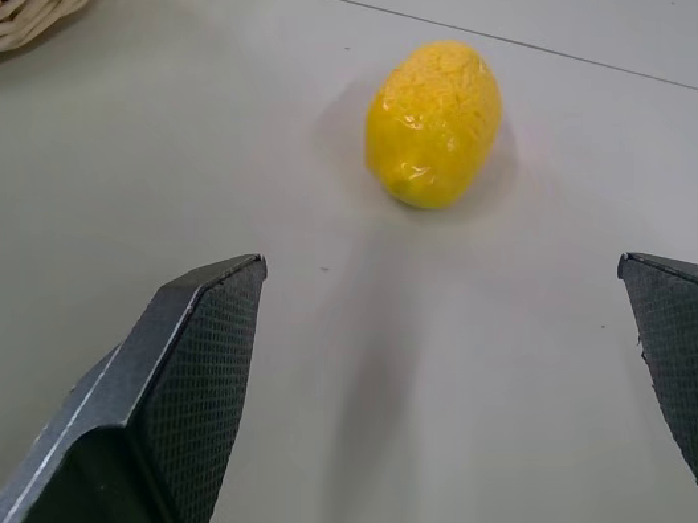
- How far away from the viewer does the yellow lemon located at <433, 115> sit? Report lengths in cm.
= 18.1
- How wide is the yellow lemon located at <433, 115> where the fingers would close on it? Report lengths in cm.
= 4.6
